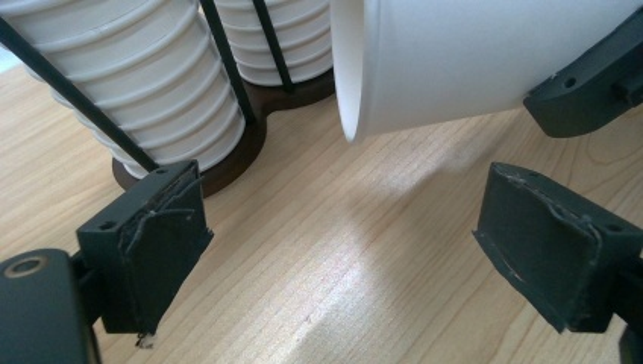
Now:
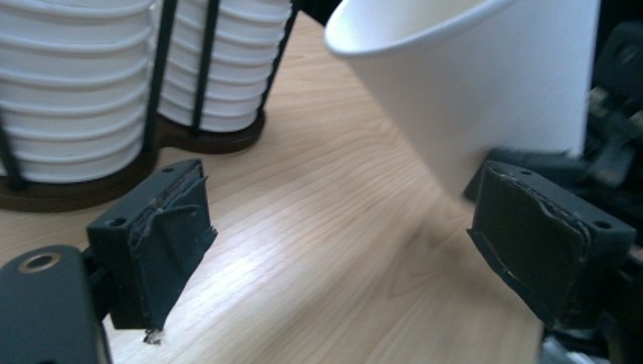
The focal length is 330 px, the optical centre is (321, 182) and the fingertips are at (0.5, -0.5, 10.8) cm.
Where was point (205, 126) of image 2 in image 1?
[297, 78]
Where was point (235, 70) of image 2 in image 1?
[296, 6]
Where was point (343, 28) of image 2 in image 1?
out of view
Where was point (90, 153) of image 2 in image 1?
[202, 143]
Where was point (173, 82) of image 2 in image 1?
[244, 48]
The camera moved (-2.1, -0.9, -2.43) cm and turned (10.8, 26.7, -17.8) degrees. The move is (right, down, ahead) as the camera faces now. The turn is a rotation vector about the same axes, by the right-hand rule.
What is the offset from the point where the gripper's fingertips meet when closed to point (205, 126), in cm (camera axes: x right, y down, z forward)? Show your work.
Same point in image 1: (297, 78)
Lens distortion: small
With the camera's turn undone = (297, 78) rotated by (-10.8, -26.7, 17.8) degrees = (160, 106)
Shift in x = 160 - 205 = -45 px
Pixels from centre = 160 - 321 = -161 px
Depth = (focal length · move right - pixels from centre · move ahead) / shift = (330 · (-2.1) - (-161) · (-2.43)) / (-45) = (-693 - 391.23) / (-45) = -1084.23 / (-45) = 24.1 cm
Right of the camera = (x - centre x) · depth / focal length = (205 - 321) · 24.1 / 330 = -8.5 cm
Down from the camera = (y - centre y) · depth / focal length = (126 - 182) · 24.1 / 330 = -4.1 cm
Offset = (right, down, depth) - fingertips = (-8.5, -4.1, 24.1) - (0.5, -0.5, 10.8) = (-9.0, -3.6, 13.3) cm
Between the fingers? no
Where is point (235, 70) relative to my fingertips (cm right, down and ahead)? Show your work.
Same point in image 1: (296, 6)
Lens distortion: small
With the camera's turn undone = (296, 6) rotated by (-10.8, -26.7, 17.8) degrees = (187, 41)
Shift in x = 187 - 235 = -48 px
Pixels from centre = 187 - 321 = -134 px
Depth = (focal length · move right - pixels from centre · move ahead) / shift = (330 · (-2.1) - (-134) · (-2.43)) / (-48) = (-693 - 325.62) / (-48) = -1018.62 / (-48) = 21.2 cm
Right of the camera = (x - centre x) · depth / focal length = (235 - 321) · 21.2 / 330 = -5.5 cm
Down from the camera = (y - centre y) · depth / focal length = (70 - 182) · 21.2 / 330 = -7.2 cm
Offset = (right, down, depth) - fingertips = (-5.5, -7.2, 21.2) - (0.5, -0.5, 10.8) = (-6.0, -6.7, 10.4) cm
Between the fingers? no
